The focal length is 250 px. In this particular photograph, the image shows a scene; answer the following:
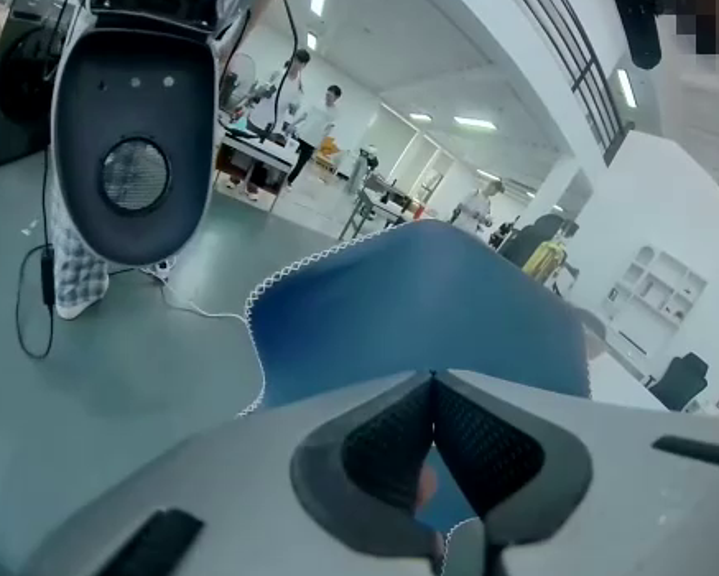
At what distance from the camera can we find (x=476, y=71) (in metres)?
2.132

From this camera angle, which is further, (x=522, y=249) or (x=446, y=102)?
(x=446, y=102)

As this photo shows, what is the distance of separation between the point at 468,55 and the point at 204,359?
3.684 metres

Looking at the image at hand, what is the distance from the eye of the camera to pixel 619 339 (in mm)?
1897

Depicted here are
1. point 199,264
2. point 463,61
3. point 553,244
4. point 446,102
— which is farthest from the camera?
point 446,102

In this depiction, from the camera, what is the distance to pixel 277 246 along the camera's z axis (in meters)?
1.713

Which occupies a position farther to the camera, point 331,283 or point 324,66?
point 324,66

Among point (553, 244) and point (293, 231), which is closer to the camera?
point (553, 244)

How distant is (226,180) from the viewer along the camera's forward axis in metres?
2.669

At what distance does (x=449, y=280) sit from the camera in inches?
10.38

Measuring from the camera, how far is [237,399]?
82.3 centimetres

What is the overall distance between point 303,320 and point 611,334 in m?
3.418

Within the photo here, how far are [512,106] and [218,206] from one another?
12.269 feet

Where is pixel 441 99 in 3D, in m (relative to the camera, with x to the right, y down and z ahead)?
(1.424, -3.666, 3.809)

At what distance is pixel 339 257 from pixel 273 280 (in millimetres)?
75

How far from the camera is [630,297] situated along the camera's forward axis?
1861mm

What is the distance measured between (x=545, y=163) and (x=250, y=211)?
482.4cm

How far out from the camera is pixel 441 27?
1.781 meters

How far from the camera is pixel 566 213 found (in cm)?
402.3

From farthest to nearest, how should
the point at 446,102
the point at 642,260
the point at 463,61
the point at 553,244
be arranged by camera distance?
the point at 446,102, the point at 463,61, the point at 642,260, the point at 553,244

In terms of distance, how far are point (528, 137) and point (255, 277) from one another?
4360mm

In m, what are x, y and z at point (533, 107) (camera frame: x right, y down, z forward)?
(1.850, -2.015, 1.862)

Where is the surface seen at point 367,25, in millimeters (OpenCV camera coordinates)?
(-155, -3879, 2586)
